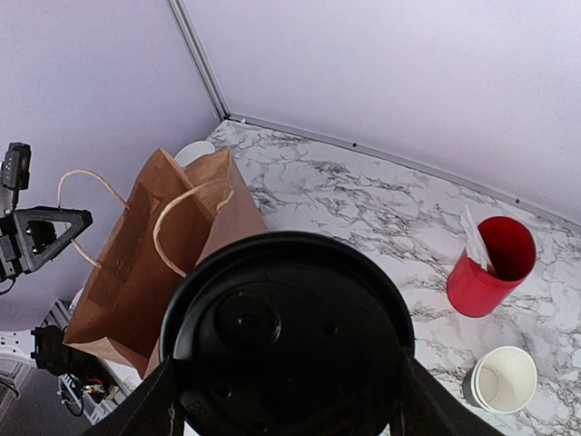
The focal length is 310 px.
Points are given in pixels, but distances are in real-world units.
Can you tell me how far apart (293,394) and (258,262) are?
40 millimetres

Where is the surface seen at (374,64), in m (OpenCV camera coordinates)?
(0.178, -0.293, 0.543)

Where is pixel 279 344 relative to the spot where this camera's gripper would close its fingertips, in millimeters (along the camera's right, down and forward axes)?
(-2, -16, -12)

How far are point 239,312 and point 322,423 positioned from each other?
0.136 feet

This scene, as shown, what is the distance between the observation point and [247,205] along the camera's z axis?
1.163 ft

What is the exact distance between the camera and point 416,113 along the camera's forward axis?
57.6cm

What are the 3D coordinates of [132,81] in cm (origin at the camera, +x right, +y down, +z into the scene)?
(-37.0, -33.0, 66.6)

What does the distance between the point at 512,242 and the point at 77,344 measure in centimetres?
57.1

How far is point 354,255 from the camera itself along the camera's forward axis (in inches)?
3.56

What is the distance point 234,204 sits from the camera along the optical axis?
313 millimetres

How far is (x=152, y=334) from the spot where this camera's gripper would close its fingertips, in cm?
32.7

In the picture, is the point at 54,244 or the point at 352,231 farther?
the point at 352,231

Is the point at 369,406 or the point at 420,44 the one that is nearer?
the point at 369,406

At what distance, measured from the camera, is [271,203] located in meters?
0.681

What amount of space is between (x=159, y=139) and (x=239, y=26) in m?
0.366

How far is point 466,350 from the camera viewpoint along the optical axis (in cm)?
41.7

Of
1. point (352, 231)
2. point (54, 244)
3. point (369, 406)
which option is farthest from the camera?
point (352, 231)

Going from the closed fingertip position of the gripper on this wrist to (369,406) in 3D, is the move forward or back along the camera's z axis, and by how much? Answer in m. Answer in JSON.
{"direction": "back", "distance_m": 0.017}

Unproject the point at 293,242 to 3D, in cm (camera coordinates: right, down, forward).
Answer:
(0.3, 0.8, 9.2)

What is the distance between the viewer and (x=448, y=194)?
0.592 metres

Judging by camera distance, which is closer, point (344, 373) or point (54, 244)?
point (344, 373)

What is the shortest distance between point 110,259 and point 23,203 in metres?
0.454

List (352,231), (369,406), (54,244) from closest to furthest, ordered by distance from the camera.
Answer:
1. (369,406)
2. (54,244)
3. (352,231)

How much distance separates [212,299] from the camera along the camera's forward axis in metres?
0.085

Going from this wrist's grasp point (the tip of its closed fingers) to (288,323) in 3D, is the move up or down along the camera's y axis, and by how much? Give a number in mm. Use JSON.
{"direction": "up", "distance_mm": 22}

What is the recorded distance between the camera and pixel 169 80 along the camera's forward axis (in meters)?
0.753

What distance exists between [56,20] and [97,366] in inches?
28.79
